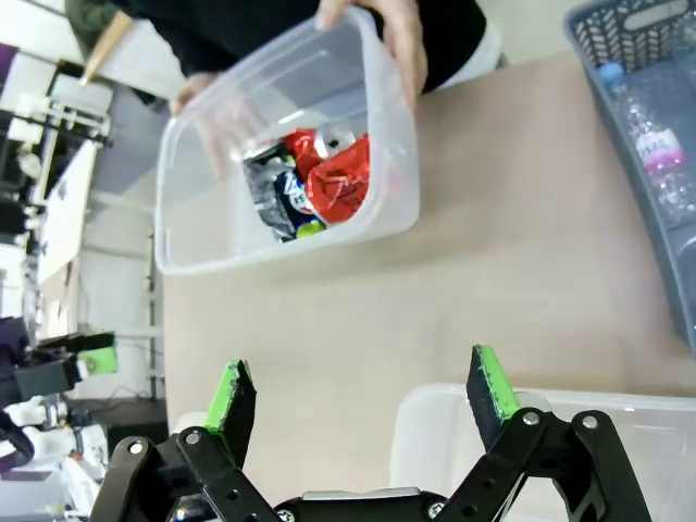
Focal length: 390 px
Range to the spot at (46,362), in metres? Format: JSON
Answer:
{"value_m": 0.275}
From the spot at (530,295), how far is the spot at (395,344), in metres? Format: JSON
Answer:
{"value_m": 0.168}
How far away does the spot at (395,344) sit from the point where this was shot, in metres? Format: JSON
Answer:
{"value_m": 0.461}
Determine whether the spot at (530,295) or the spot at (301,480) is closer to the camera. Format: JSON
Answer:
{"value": "spot at (530,295)"}
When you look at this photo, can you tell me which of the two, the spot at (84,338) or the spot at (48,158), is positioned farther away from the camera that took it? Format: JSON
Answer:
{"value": "spot at (48,158)"}
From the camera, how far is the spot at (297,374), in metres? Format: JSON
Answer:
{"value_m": 0.548}
